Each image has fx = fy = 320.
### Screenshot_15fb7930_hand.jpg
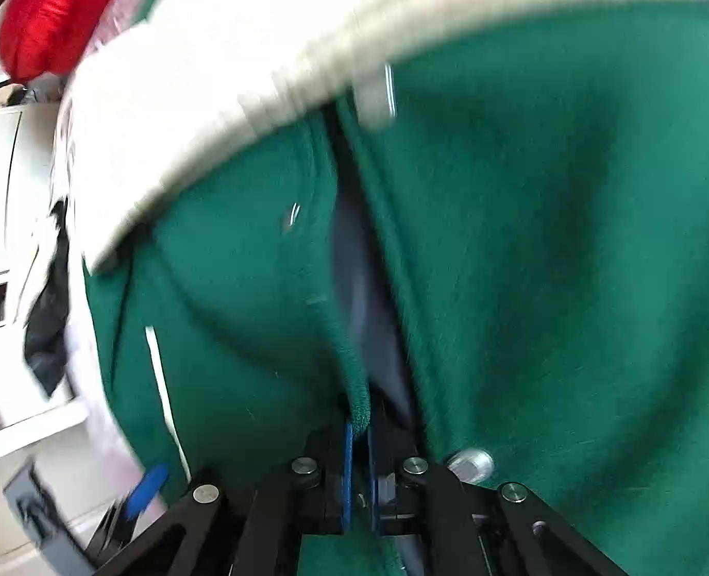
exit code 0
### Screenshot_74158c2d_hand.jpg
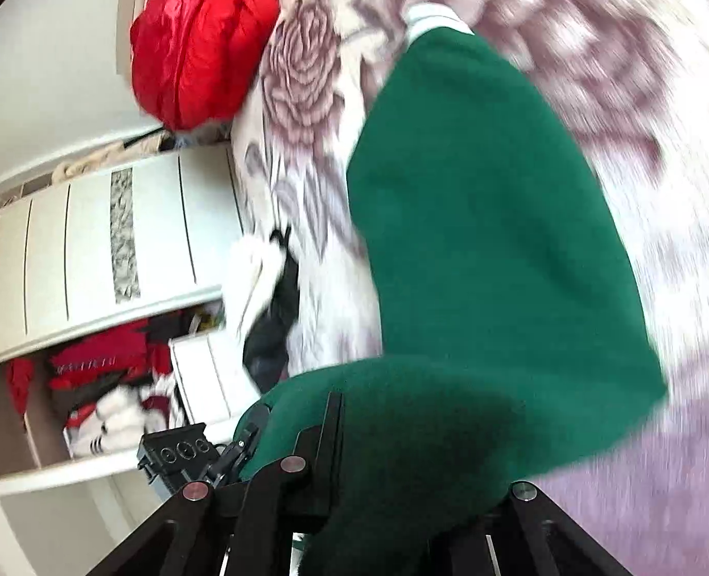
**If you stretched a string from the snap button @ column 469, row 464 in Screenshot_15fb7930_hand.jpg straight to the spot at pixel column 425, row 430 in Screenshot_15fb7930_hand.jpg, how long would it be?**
21 mm

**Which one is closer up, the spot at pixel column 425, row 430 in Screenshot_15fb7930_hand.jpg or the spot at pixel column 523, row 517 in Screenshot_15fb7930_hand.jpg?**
The spot at pixel column 523, row 517 in Screenshot_15fb7930_hand.jpg

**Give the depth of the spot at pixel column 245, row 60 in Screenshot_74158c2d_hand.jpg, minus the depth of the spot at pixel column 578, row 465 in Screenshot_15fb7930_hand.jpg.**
700 mm

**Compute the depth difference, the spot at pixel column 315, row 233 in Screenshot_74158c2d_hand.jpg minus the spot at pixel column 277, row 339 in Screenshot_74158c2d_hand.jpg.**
-347 mm

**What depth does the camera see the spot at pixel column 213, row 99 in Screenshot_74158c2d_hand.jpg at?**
853 mm

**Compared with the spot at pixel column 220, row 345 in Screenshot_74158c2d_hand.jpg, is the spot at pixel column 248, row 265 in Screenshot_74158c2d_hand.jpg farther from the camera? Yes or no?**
No

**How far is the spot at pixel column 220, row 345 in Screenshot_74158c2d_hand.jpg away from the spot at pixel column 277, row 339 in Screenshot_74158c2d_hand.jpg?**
686 mm

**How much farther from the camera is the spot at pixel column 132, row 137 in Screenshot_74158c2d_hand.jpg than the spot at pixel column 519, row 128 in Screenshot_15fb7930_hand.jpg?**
1385 mm

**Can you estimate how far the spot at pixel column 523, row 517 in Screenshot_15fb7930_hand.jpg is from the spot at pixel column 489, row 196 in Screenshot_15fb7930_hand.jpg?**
90 mm

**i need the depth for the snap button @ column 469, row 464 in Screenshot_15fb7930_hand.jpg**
95 mm

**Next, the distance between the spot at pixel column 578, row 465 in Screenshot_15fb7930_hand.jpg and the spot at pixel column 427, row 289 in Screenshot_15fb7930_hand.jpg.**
89 mm

